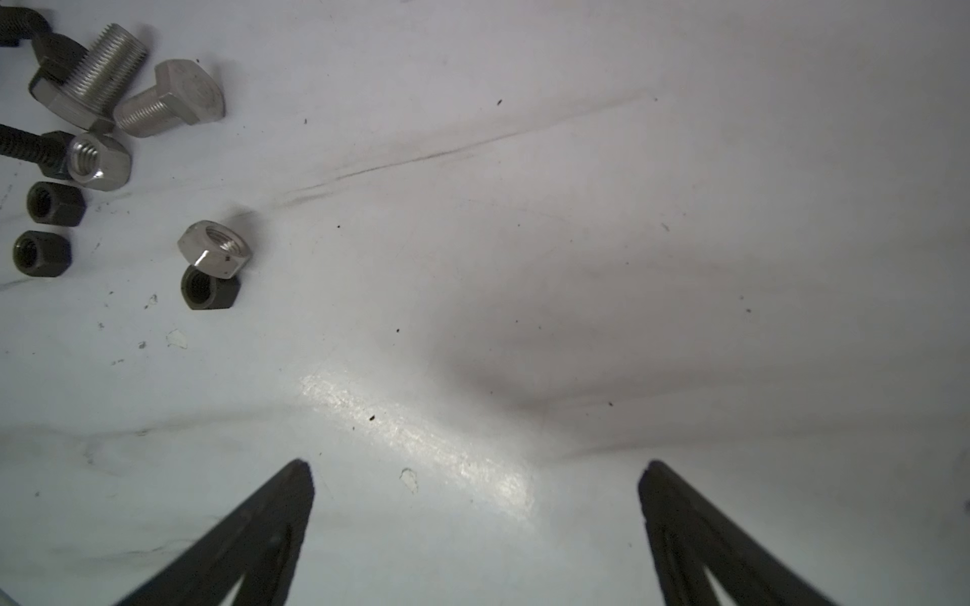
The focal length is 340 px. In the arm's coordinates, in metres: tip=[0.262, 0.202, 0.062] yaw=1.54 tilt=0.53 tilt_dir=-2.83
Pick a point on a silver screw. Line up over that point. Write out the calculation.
Silver screw: at (183, 99)
Spot straight below the gripper: (493, 419)
Gap right in the image ≈ -0.132 m
Gap up in the image ≈ 0.130 m
Image right, in the arm's axes = (cos(yaw), sin(yaw)) = (cos(1.54), sin(1.54)) = (0.031, 1.000)
Image up, in the arm's axes = (-sin(yaw), cos(yaw)) = (-1.000, 0.031)
Move = gap right × image right + gap up × image up = -0.132 × (0.031, 1.000) + 0.130 × (-1.000, 0.031) = (-0.134, -0.128) m
New position = tip + move = (0.262, 0.202) + (-0.134, -0.128) = (0.128, 0.074) m
Length of the move = √((-0.134)² + (-0.128)²) = 0.185 m
Lined up before the move (within 0.02 m)? 0.185 ≥ 0.02, so no
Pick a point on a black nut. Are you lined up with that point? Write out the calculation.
Black nut: at (207, 293)
Spot straight below the gripper: (493, 419)
Gap right in the image ≈ -0.137 m
Gap up in the image ≈ 0.050 m
Image right, in the arm's axes = (cos(yaw), sin(yaw)) = (cos(1.54), sin(1.54)) = (0.031, 1.000)
Image up, in the arm's axes = (-sin(yaw), cos(yaw)) = (-1.000, 0.031)
Move = gap right × image right + gap up × image up = -0.137 × (0.031, 1.000) + 0.050 × (-1.000, 0.031) = (-0.054, -0.135) m
New position = tip + move = (0.262, 0.202) + (-0.054, -0.135) = (0.208, 0.067) m
Length of the move = √((-0.054)² + (-0.135)²) = 0.145 m
Lined up (within 0.02 m)? 0.145 ≥ 0.02, so no
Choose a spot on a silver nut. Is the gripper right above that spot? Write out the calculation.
Silver nut: at (217, 251)
Spot straight below the gripper: (493, 419)
Gap right in the image ≈ -0.115 m
Gap up in the image ≈ 0.066 m
Image right, in the arm's axes = (cos(yaw), sin(yaw)) = (cos(1.54), sin(1.54)) = (0.031, 1.000)
Image up, in the arm's axes = (-sin(yaw), cos(yaw)) = (-1.000, 0.031)
Move = gap right × image right + gap up × image up = -0.115 × (0.031, 1.000) + 0.066 × (-1.000, 0.031) = (-0.070, -0.113) m
New position = tip + move = (0.262, 0.202) + (-0.070, -0.113) = (0.192, 0.089) m
Length of the move = √((-0.070)² + (-0.113)²) = 0.133 m
Lined up (within 0.02 m)? 0.133 ≥ 0.02, so no
